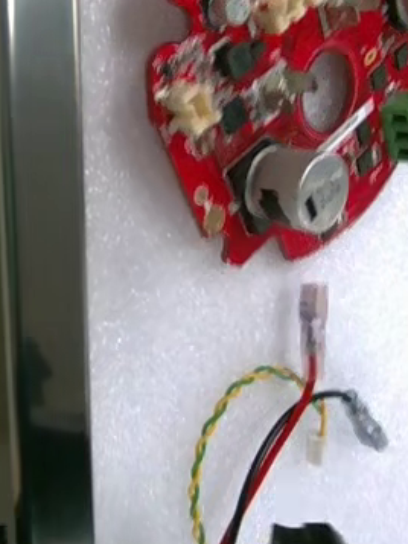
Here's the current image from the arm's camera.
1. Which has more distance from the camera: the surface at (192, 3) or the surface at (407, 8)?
The surface at (407, 8)
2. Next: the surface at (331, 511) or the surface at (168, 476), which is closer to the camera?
The surface at (168, 476)
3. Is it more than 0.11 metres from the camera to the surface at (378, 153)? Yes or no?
Yes
